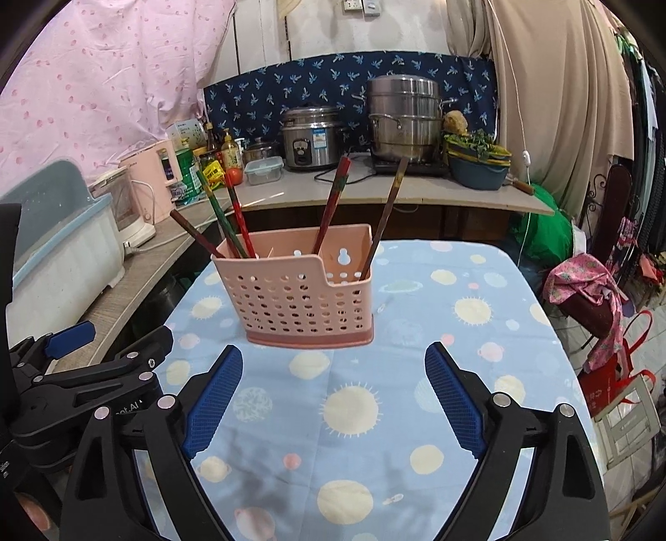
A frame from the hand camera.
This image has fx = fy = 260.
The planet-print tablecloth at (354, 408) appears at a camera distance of two hundred seventy millimetres.
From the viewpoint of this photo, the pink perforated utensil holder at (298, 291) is two hundred ninety-one millimetres away.
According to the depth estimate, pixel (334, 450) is two hundred thirty-one millimetres from the camera.
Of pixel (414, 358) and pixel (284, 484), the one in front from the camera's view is pixel (284, 484).
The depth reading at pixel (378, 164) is eight hundred forty-eight millimetres.
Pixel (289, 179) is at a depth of nine hundred nine millimetres.
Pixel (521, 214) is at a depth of seven hundred eighty-six millimetres.
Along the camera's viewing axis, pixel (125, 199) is five hundred thirty-nine millimetres out.
